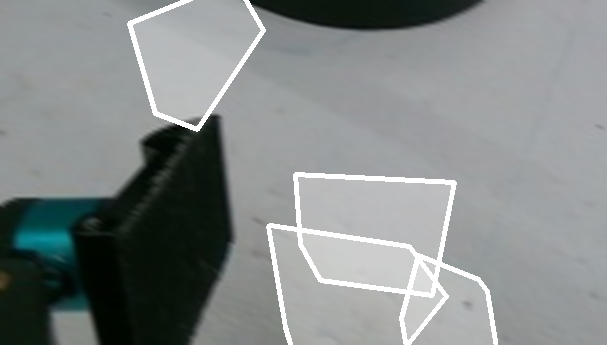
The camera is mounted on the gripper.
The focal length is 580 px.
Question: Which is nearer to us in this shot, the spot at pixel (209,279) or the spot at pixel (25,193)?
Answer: spot at pixel (209,279)

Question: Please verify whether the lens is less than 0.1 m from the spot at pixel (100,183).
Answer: no

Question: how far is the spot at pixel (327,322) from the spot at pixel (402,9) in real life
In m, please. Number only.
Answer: 0.120

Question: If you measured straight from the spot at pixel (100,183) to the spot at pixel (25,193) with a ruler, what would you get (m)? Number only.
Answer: 0.020

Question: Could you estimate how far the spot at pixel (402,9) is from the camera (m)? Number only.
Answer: 0.213

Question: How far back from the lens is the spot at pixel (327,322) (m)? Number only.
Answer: 0.154

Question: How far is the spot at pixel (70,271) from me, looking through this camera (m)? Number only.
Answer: 0.082

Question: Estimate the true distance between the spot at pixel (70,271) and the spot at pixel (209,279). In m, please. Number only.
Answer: 0.025

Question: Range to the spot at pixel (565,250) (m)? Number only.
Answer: 0.167

